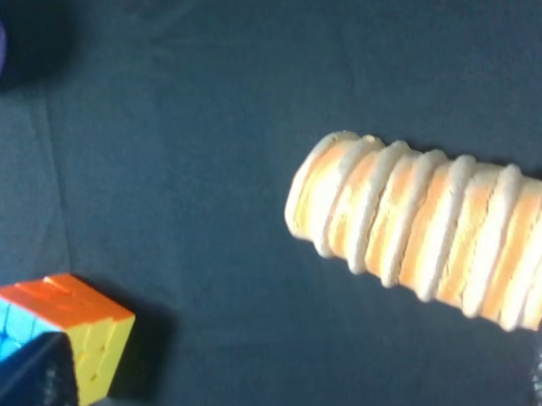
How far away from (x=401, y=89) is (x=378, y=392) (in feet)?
0.478

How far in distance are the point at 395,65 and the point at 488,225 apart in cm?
9.6

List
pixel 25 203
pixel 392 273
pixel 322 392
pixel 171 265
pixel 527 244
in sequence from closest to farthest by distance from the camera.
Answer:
pixel 527 244 < pixel 392 273 < pixel 322 392 < pixel 171 265 < pixel 25 203

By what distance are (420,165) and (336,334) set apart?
0.100 m

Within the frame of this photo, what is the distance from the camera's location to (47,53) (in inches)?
14.03

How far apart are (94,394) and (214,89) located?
0.181 metres

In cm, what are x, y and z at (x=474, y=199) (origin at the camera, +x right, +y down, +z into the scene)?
(7.9, -0.1, 22.9)

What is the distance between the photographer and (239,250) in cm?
31.1

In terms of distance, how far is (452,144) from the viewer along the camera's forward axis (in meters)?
0.270

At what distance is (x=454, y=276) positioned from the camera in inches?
9.11

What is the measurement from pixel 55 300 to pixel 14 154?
0.344 ft

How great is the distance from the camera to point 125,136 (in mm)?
337

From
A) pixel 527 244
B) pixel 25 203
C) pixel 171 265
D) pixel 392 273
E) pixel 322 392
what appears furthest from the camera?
pixel 25 203

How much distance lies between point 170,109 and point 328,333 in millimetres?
148

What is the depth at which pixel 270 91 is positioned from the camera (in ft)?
0.997

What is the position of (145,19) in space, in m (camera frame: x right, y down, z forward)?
(-0.070, -0.102, 0.331)

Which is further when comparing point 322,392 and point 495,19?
point 322,392

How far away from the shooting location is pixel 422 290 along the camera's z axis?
0.786 feet

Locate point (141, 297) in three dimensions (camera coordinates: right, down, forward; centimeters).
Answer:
(-7.3, 5.4, 33.4)

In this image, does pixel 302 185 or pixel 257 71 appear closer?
pixel 302 185

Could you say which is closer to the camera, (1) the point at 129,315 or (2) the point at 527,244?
(2) the point at 527,244

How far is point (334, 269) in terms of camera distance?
0.292 metres

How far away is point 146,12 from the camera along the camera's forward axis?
33.1 centimetres
